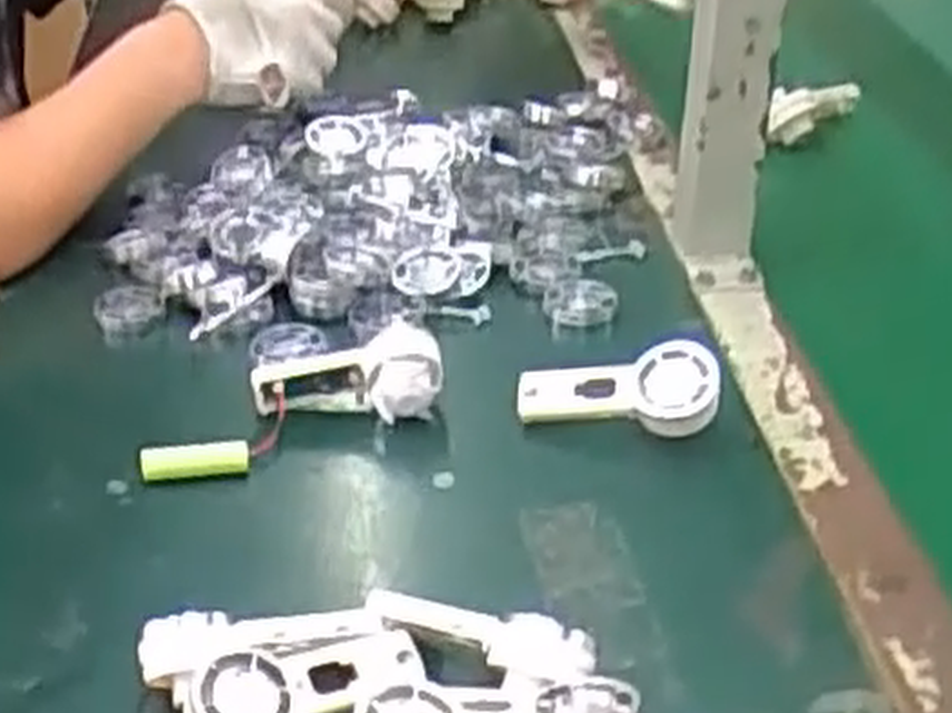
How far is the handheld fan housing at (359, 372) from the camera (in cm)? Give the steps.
Edges: (252, 393), (444, 366)
Physical span ≈ 9.7 cm
Apparent span = √((444 − 252)² + (393 − 366)²) = 194 px
Focal length ≈ 1410 px
Distance from the camera = focal length × physical span / apparent span = 1410 × 9.7 / 194 = 70.5 cm
